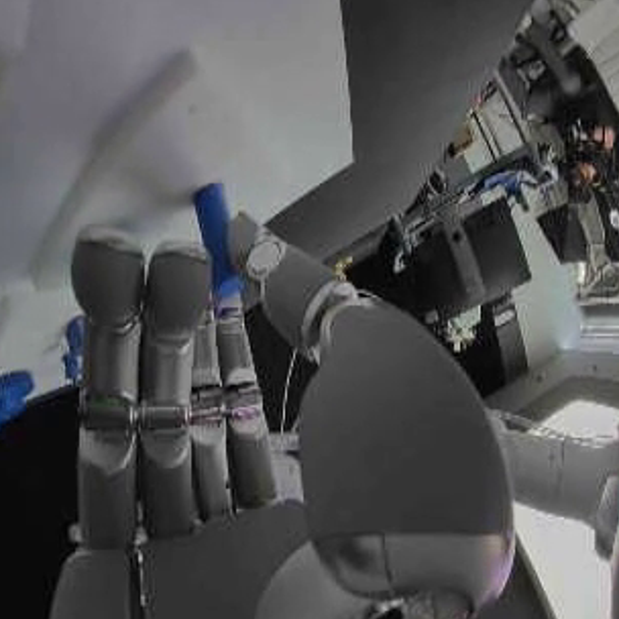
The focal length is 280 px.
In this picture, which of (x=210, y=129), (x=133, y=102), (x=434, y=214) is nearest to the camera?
(x=133, y=102)

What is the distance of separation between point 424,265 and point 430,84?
106.4 centimetres

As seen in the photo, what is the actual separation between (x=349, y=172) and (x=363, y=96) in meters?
0.09

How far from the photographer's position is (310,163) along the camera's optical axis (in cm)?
17.3

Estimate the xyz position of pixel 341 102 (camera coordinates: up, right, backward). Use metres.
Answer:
(0.085, 0.018, -0.128)

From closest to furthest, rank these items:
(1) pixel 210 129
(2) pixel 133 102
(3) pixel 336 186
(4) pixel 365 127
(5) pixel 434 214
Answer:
(2) pixel 133 102 → (1) pixel 210 129 → (4) pixel 365 127 → (3) pixel 336 186 → (5) pixel 434 214

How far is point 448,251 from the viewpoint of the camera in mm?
1028

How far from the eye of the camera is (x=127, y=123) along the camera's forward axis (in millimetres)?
68

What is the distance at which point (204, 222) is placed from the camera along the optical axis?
0.12 m

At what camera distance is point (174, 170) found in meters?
0.10

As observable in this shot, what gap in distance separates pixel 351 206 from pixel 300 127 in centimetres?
21.2

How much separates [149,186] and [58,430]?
0.72 m

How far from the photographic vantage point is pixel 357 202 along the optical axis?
1.089 ft

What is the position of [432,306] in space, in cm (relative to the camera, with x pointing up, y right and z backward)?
(1.9, 55.1, -116.8)

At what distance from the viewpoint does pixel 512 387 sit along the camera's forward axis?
2578mm

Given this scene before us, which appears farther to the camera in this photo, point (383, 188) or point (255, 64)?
point (383, 188)

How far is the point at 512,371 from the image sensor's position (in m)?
2.60

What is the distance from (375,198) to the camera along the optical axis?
355 mm

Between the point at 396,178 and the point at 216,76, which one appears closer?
the point at 216,76

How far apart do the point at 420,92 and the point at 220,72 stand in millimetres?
136

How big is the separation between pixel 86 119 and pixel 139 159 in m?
0.03

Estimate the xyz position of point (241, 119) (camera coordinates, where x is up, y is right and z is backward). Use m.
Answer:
(0.063, -0.026, -0.101)

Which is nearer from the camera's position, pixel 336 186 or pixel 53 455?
pixel 336 186
